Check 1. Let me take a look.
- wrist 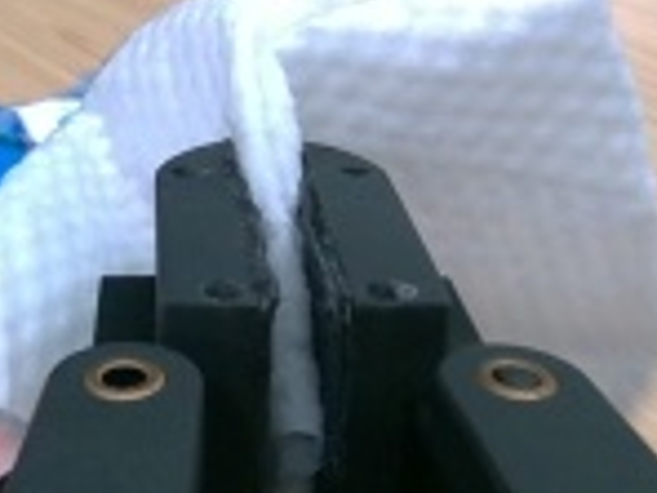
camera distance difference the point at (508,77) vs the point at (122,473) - 53 mm
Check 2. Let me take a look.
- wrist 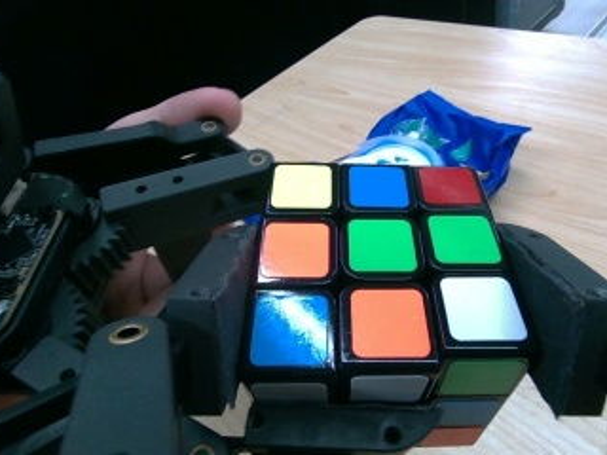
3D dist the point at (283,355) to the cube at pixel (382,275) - 25 mm
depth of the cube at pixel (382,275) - 83 mm
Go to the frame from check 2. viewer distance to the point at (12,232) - 101 mm
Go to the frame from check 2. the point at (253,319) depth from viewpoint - 80 mm
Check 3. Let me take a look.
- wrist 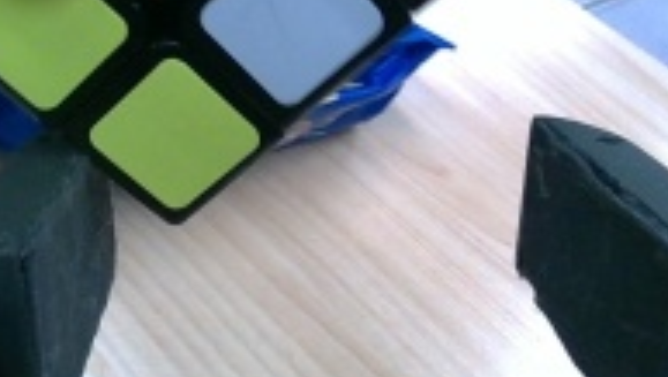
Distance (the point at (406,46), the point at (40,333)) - 233 mm
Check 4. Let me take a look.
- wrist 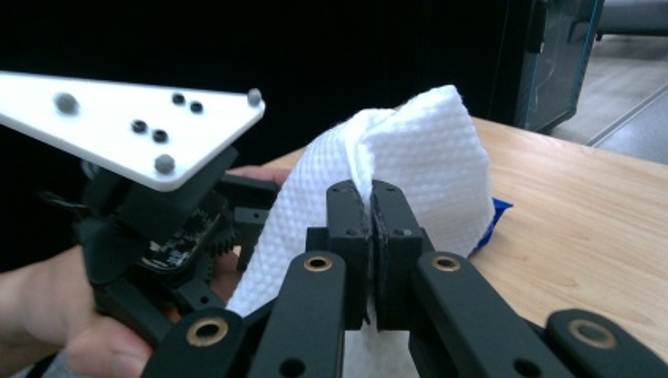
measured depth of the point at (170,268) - 129 mm
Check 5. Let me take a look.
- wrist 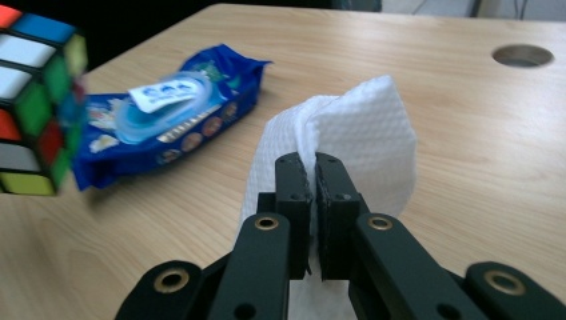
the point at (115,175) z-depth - 248 mm
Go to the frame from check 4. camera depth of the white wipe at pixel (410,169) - 114 mm
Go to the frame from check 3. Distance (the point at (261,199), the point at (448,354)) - 77 mm
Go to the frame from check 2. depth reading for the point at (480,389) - 78 mm
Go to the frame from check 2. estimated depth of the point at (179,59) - 906 mm
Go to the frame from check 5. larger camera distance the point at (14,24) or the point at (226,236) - the point at (226,236)
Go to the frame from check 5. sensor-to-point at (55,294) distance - 201 mm
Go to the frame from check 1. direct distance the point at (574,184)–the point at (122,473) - 79 mm
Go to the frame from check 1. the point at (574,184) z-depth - 122 mm
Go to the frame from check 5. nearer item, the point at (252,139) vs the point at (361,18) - the point at (252,139)
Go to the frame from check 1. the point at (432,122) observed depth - 113 mm
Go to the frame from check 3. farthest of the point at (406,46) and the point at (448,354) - the point at (406,46)
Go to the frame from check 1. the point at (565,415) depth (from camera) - 68 mm
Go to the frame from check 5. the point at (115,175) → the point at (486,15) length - 1701 mm
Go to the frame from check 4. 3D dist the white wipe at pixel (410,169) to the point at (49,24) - 833 mm
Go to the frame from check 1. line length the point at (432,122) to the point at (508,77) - 10 mm
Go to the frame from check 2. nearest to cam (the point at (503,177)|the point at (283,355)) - the point at (283,355)
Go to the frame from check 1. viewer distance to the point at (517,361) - 73 mm
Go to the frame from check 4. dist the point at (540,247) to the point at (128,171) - 350 mm
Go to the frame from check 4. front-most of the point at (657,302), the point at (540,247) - the point at (657,302)
